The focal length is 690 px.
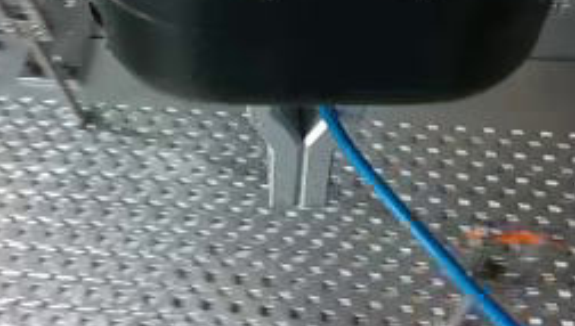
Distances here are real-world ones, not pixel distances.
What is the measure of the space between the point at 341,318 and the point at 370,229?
6.6 cm

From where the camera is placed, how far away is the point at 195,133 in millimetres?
528

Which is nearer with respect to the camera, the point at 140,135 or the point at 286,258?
the point at 286,258

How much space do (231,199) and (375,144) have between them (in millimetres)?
114

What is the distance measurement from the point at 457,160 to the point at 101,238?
10.30 inches

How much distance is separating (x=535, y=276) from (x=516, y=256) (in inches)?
0.67

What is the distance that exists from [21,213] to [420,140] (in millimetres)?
299

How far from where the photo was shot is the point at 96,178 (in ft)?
1.681

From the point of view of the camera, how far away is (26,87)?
553 millimetres

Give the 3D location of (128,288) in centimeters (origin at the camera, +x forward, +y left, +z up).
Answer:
(46.9, 10.8, -8.6)

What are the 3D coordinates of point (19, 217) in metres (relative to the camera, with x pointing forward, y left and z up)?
(0.500, 0.197, -0.040)

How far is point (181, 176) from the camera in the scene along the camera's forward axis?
0.510 meters

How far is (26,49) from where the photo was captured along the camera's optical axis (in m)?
0.570

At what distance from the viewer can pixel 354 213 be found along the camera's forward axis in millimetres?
490

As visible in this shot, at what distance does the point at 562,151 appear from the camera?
51.1 cm

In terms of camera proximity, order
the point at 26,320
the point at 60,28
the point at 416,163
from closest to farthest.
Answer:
the point at 26,320 < the point at 416,163 < the point at 60,28

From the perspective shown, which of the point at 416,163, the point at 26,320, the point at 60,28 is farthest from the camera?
the point at 60,28

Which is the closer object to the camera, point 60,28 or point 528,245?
point 528,245

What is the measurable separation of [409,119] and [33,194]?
28.8 centimetres

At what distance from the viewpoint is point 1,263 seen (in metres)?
0.482

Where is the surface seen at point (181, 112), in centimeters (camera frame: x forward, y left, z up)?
(53.6, 8.3, 3.9)

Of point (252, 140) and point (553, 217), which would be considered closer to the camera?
point (553, 217)

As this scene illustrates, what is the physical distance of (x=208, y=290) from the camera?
0.467 m
